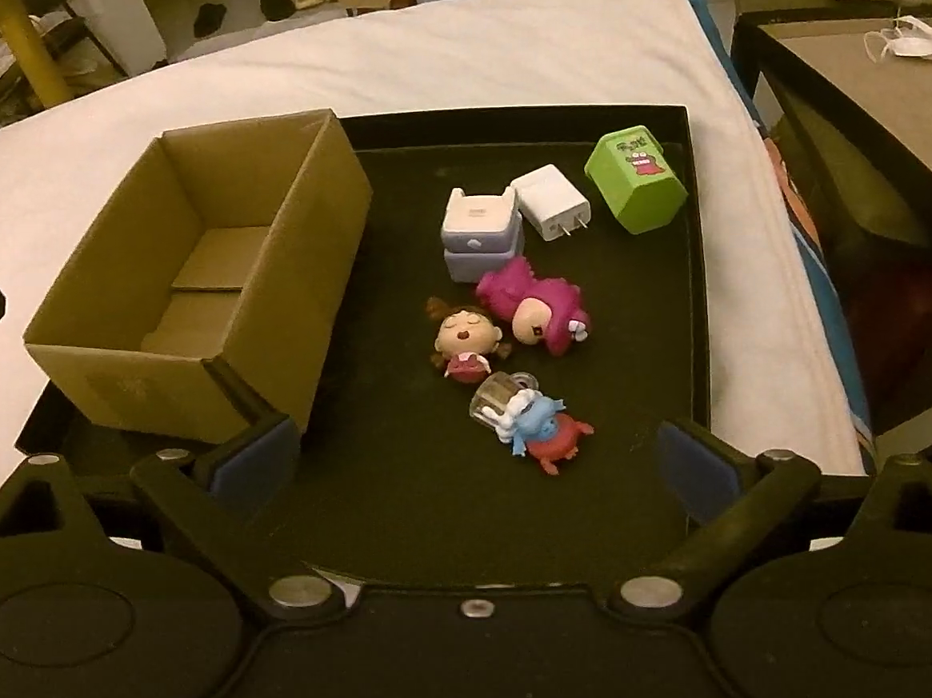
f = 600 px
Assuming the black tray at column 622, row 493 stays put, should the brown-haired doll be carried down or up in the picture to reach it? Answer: Down
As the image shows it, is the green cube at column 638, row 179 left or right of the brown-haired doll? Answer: Right
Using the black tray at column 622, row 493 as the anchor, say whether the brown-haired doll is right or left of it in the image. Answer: Left
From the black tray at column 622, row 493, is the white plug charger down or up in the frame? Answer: Up
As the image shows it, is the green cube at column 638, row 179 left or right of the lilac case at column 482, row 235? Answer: Right
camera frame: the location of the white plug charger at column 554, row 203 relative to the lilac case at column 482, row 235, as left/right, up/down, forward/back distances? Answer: 4.8 cm to the right / 2.4 cm up / 4.0 cm forward
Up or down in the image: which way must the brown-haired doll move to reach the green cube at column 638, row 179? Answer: Up
